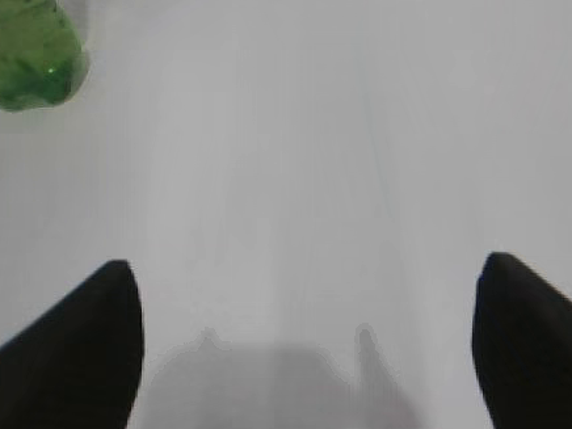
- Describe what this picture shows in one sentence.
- Two dark gripper fingers reach in from the bottom corners over a mostly empty white surface, with part of a shiny green object in the top-left corner.
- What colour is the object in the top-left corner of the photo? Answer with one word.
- Green
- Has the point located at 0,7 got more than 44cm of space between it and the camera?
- No.
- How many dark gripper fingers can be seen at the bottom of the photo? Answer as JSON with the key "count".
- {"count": 2}
